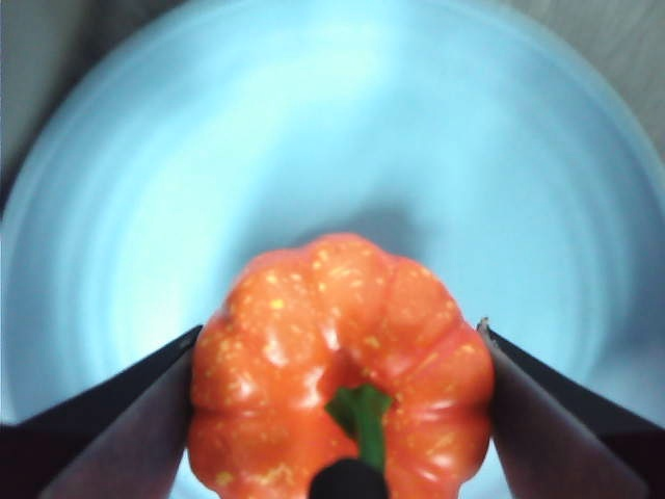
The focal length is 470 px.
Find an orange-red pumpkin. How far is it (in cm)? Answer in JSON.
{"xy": [333, 355], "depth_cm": 10.3}
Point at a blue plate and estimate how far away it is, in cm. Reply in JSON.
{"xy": [333, 125], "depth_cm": 16.2}
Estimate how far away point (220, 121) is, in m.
0.154
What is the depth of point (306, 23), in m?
0.145
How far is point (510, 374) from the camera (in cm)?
10.6
